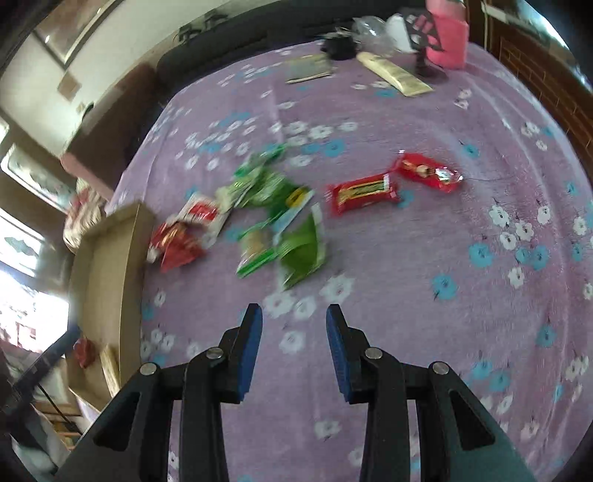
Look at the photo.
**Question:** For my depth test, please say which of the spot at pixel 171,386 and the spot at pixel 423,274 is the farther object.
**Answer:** Of the spot at pixel 171,386 and the spot at pixel 423,274, the one farther from the camera is the spot at pixel 423,274.

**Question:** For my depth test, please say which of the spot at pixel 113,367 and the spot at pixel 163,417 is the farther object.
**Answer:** Of the spot at pixel 113,367 and the spot at pixel 163,417, the one farther from the camera is the spot at pixel 113,367.

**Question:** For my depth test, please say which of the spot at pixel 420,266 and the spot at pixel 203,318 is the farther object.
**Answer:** Of the spot at pixel 420,266 and the spot at pixel 203,318, the one farther from the camera is the spot at pixel 203,318.

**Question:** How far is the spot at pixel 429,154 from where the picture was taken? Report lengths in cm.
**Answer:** The camera's distance to the spot at pixel 429,154 comes out to 19.0 centimeters.

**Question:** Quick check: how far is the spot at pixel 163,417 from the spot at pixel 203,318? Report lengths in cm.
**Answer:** A string stretched from the spot at pixel 163,417 to the spot at pixel 203,318 would measure 16.2 centimeters.

